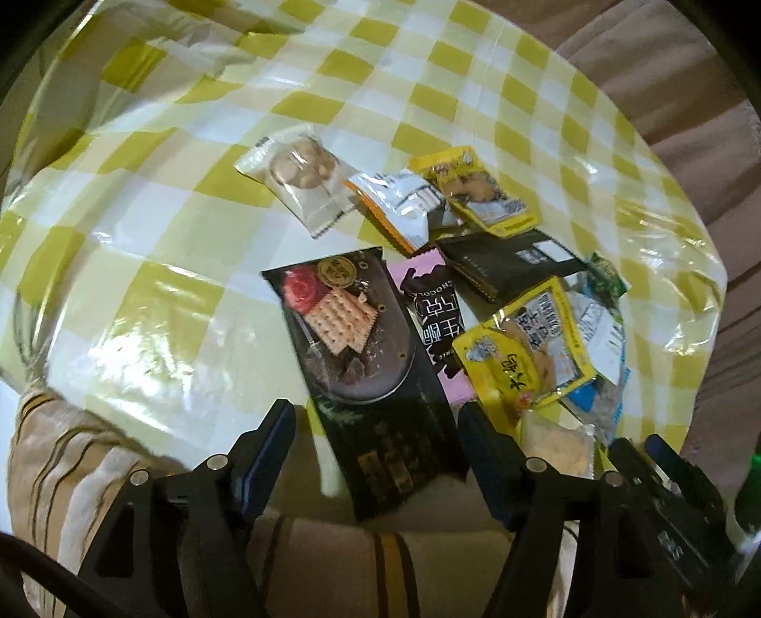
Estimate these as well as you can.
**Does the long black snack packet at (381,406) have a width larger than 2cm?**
Yep

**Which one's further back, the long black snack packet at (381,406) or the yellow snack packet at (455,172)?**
The yellow snack packet

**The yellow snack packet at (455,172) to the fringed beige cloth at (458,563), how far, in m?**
0.221m

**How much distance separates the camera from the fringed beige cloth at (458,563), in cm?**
8.7cm

